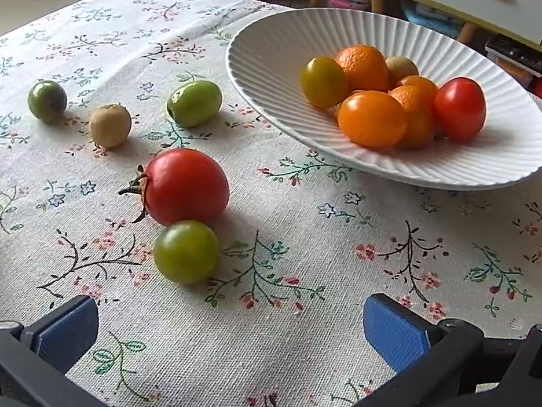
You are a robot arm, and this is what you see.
<question>Could a parallel gripper set to 1 centimetre close around the small green tomato at (186, 251)? Return a boolean.</question>
<answer>False</answer>
<question>How much distance separates the camera from the red tomato at (185, 185)? Use centimeters.</question>
<answer>Estimated at 18.5 centimetres.</answer>
<question>Which of these two is further from the camera: the white ribbed bowl, the small green tomato at (186, 251)?</question>
<answer>The white ribbed bowl is farther.</answer>
